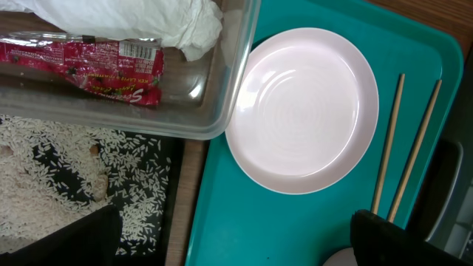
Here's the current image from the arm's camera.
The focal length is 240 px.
**L/R offset to the red wrapper near (112, 67) from the tips in mm?**
left 117

**What is the vertical displacement of the red wrapper near (112, 67) from the gripper axis in the end effector's frame in mm?**
up 30

**What is the forward (approach-axis) distance from the jaw tips to the red wrapper near (112, 67) in mm?**
158

